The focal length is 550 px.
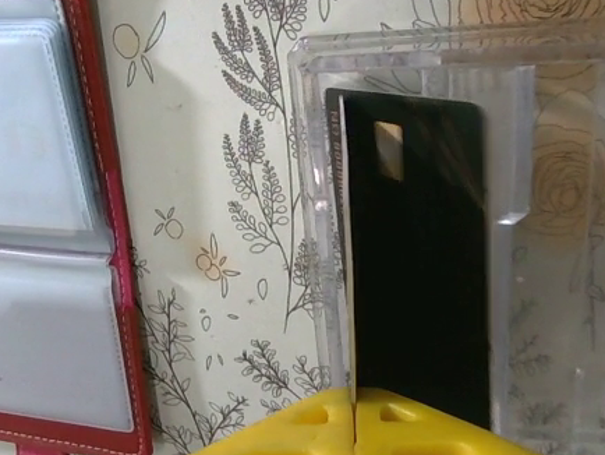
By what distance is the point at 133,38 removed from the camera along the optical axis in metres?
0.143

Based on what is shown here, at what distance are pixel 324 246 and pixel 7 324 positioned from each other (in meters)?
0.109

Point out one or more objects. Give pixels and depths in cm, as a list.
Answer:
- thin dark plastic card (420, 250): 9.3 cm

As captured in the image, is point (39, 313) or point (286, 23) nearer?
point (286, 23)

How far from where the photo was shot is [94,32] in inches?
5.73

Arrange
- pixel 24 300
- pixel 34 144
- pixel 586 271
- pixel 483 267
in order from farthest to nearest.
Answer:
pixel 24 300 → pixel 34 144 → pixel 586 271 → pixel 483 267

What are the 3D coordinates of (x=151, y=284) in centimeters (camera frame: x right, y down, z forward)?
(-4.6, 1.7, 17.0)

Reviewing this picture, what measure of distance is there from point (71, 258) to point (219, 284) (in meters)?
0.045

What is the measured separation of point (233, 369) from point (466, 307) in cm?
9.8

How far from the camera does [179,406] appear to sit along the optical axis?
0.185 meters

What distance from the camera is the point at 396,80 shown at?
0.124m

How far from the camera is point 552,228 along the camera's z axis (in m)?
0.126

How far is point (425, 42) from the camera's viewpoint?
120mm

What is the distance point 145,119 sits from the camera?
15.0 centimetres

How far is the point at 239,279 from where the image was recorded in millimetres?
160

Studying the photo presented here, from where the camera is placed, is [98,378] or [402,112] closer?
[402,112]

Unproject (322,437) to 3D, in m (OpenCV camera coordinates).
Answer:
(0.003, 0.028, 0.074)

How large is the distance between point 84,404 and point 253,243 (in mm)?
84
